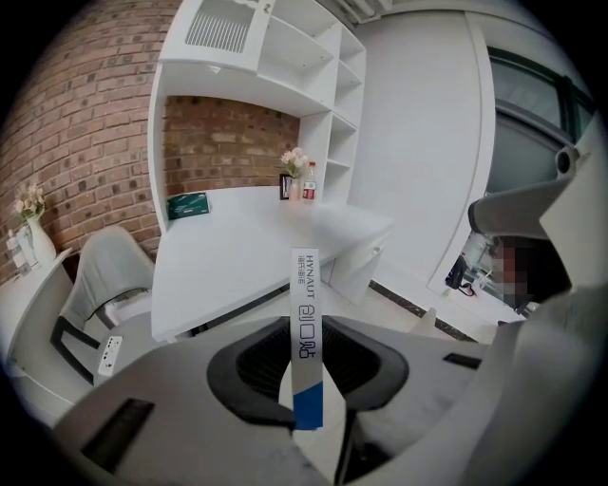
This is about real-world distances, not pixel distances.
straight-line distance the spot at x=246, y=154 to the spot at x=387, y=322: 1570 millimeters.
straight-line distance the spot at x=319, y=233 to the spot at x=204, y=253: 317 millimeters.
straight-line distance the spot at x=426, y=233 to the spot at x=390, y=199: 365 millimeters.
depth at the spot at x=426, y=233: 862 millimeters.
the spot at x=390, y=199 distance from lens: 992 millimeters.
nearest pick (the spot at x=387, y=322, the spot at x=204, y=253): The spot at x=204, y=253.
distance from camera to the spot at x=319, y=233: 440 millimeters.
